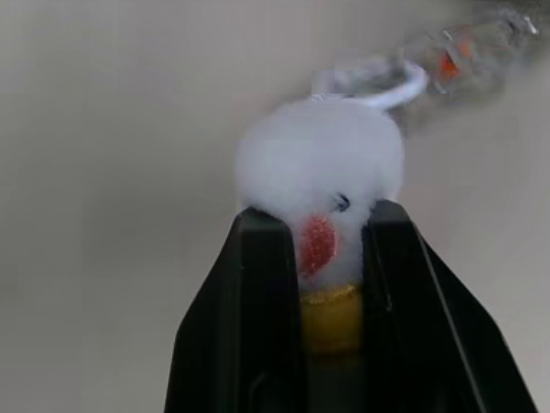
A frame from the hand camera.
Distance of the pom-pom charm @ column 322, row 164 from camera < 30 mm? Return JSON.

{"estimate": false}

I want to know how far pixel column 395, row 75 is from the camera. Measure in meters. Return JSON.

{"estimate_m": 0.140}

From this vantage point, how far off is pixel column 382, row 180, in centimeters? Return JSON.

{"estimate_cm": 8.6}

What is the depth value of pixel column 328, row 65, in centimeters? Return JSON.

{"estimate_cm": 13.7}

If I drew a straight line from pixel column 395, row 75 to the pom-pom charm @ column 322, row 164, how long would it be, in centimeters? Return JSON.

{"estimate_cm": 6.7}

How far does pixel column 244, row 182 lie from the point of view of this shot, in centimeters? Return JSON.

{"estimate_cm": 8.6}

